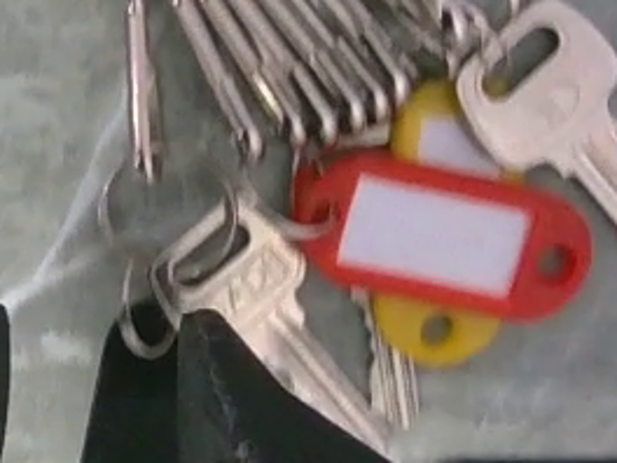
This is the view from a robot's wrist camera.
depth from camera for point 26,40 From the viewpoint of this photo, point 26,40 is 0.158 metres away.
What is the distance between the camera and point 40,288? The image puts point 40,288 at a depth of 0.169 metres.
Along the viewing direction, how far away is point 379,363? Along the camera's viewing axis, point 379,363 is 0.179 metres out.
What depth does the camera see point 230,279 at? Along the camera's viewing axis, point 230,279 is 0.171 metres out.
